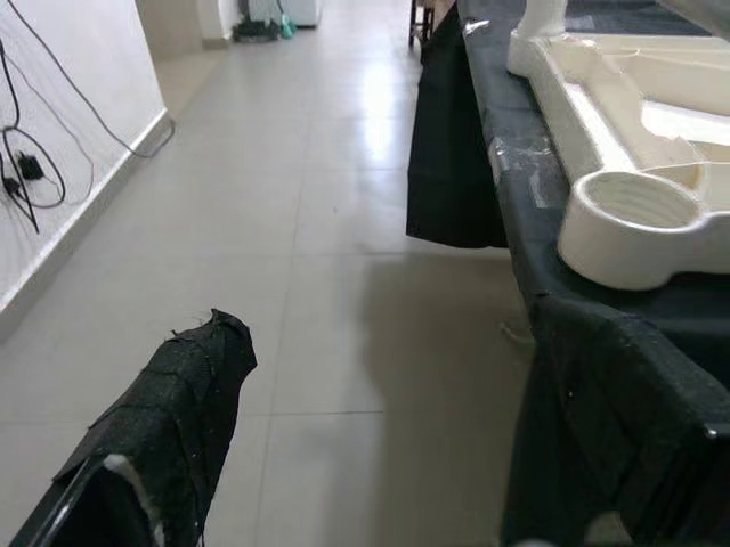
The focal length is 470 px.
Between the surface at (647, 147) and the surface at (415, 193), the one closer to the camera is the surface at (647, 147).
